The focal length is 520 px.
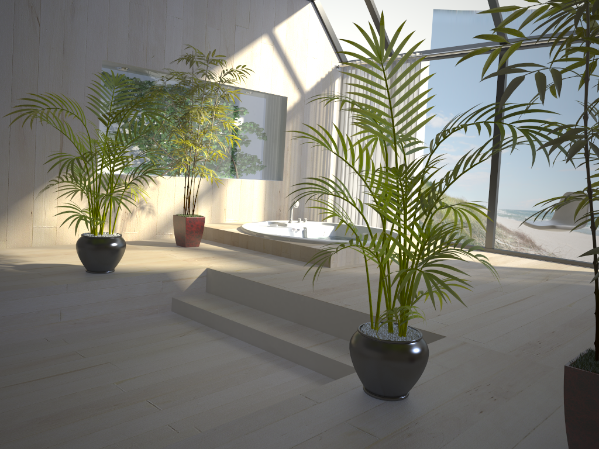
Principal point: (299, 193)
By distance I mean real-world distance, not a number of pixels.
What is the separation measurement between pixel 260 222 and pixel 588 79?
4.33m

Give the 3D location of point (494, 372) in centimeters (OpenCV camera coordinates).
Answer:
(73, 68, 195)

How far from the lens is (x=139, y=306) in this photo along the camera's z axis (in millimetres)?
3268

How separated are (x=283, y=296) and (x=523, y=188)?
13.0 m

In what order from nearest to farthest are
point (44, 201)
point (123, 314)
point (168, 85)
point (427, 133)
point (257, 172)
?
point (123, 314), point (44, 201), point (168, 85), point (257, 172), point (427, 133)

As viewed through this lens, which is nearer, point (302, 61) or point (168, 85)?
point (168, 85)

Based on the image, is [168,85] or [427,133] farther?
[427,133]

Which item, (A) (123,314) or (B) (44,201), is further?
(B) (44,201)

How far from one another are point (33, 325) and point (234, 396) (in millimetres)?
1321

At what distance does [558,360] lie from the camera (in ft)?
6.99

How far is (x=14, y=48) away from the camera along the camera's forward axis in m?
3.89

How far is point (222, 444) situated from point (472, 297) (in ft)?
7.33

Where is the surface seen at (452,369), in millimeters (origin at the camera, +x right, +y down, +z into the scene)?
(578, 667, 1956)

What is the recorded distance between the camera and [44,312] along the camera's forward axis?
285 centimetres

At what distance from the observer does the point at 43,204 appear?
13.5 feet

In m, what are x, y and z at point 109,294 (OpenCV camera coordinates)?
(-1.15, 0.61, 3.12)

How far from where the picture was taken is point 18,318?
2.76 metres

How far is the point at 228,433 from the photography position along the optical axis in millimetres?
1394

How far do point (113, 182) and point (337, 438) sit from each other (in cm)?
253

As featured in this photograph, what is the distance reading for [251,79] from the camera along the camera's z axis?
18.2ft

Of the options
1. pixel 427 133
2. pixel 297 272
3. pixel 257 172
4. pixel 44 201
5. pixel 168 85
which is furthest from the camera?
pixel 427 133

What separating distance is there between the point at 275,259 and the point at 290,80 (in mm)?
2623

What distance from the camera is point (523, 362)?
2.09 m
